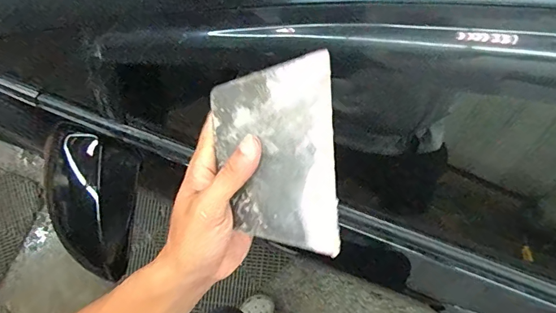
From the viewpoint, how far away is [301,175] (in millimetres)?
316

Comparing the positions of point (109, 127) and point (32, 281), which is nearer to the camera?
point (109, 127)

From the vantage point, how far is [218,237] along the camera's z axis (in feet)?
1.046

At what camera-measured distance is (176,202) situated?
33.7 cm

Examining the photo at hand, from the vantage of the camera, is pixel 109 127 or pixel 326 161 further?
pixel 109 127

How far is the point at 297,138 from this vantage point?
0.313 m

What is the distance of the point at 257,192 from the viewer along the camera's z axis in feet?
1.093

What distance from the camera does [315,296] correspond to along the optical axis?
56.84 inches

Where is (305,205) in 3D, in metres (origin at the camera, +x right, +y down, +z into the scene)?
(0.021, 0.037, 0.317)

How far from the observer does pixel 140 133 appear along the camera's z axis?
2.196ft

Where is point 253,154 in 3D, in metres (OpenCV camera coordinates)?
(-0.018, -0.002, 0.317)

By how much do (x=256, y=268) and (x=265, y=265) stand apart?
1.47 inches

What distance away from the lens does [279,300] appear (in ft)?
4.751

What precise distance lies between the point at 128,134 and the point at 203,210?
414 millimetres

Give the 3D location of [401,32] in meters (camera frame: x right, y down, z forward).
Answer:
(0.095, -0.096, 0.321)

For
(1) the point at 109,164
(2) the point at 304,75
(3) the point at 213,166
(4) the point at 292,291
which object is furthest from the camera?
(4) the point at 292,291

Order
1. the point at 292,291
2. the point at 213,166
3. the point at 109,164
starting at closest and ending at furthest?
the point at 213,166 < the point at 109,164 < the point at 292,291

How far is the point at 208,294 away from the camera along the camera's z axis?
146.9 cm

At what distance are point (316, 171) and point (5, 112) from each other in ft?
2.966

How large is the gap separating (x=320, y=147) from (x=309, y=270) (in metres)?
1.213

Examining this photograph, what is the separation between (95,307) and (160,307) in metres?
0.075

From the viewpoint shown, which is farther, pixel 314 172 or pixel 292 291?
pixel 292 291

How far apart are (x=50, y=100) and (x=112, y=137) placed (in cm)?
12.6
